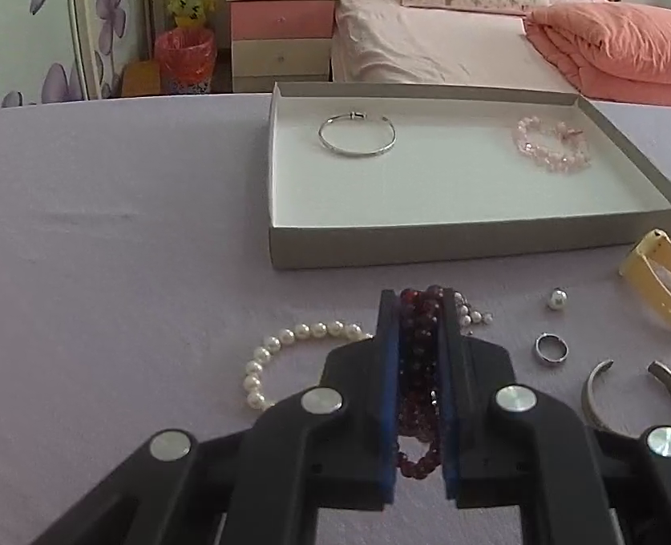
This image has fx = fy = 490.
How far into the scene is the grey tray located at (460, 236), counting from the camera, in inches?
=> The camera is 12.1 in from the grey tray located at (460, 236).
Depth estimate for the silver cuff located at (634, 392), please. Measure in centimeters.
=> That's 24.9 cm.
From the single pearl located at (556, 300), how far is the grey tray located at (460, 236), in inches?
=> It comes to 3.0 in.
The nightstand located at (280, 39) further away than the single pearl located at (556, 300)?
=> Yes
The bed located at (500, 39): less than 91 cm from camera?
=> No
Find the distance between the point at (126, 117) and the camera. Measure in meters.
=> About 0.450 m from the camera.
